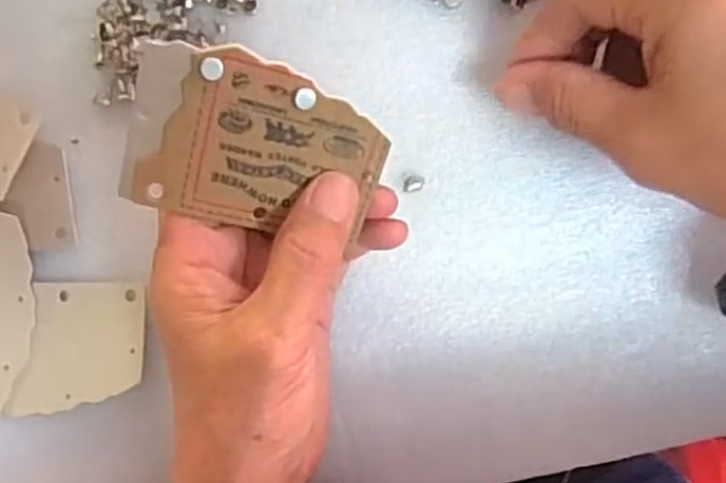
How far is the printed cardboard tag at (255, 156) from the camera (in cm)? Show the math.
Edge pixels: (131, 120), (386, 162)
True span ~ 8.6 cm
Apparent span = sqrt((386 - 131)**2 + (162 - 120)**2) = 258 px
Focal length ~ 720 px
Depth = focal length * true span / apparent span = 720 * 8.6 / 258 = 24.0 cm
